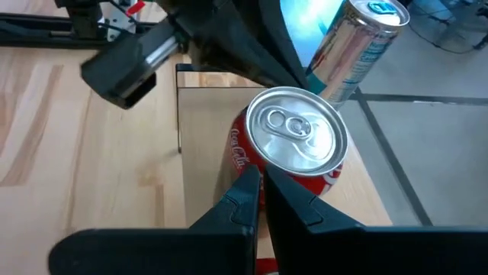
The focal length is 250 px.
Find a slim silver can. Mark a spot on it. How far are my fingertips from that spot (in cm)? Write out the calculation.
Where the fingertips would meet: at (266, 177), depth ≈ 10.9 cm
Slim silver can: at (368, 23), depth ≈ 18.7 cm
Forward = object depth − fingertip depth = 18.7 − 10.9 = 7.8 cm
Right of the fingertips ≈ 8.5 cm
Down from the fingertips ≈ -10.3 cm
Total distance = √(forward² + right² + down²) = √(7.8² + 8.5² + (-10.3)²) = 15.5 cm
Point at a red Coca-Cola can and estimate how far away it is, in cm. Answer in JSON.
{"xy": [288, 133], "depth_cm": 12.1}
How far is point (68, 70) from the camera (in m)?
0.457
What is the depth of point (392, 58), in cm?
228.4
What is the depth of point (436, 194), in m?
1.510
